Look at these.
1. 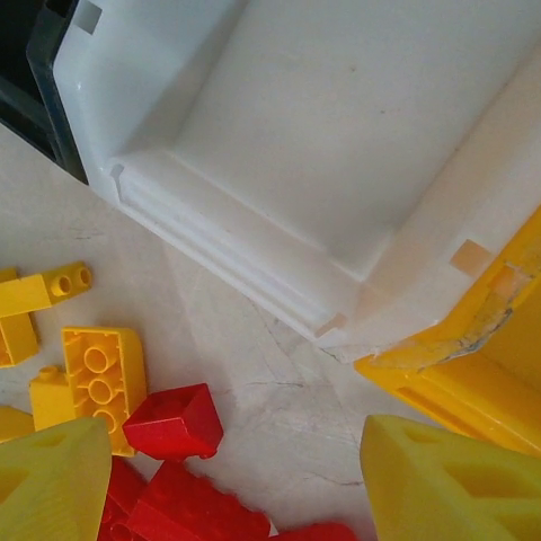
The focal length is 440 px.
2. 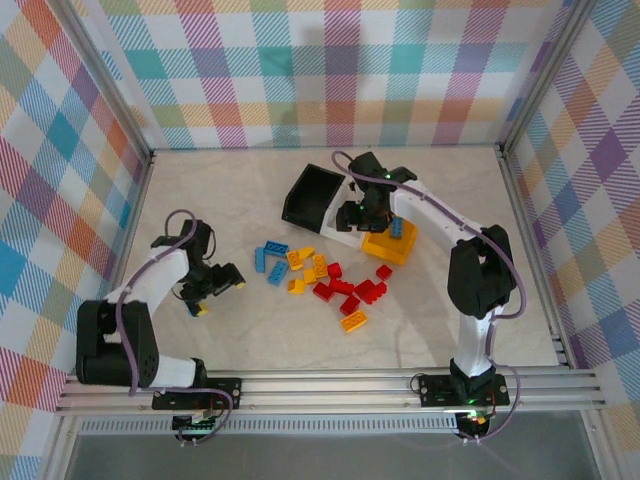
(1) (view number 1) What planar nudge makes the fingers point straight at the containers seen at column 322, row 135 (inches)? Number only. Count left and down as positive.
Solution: (-1.4, -1.7)
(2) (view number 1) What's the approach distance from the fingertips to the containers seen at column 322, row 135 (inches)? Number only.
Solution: 4.5
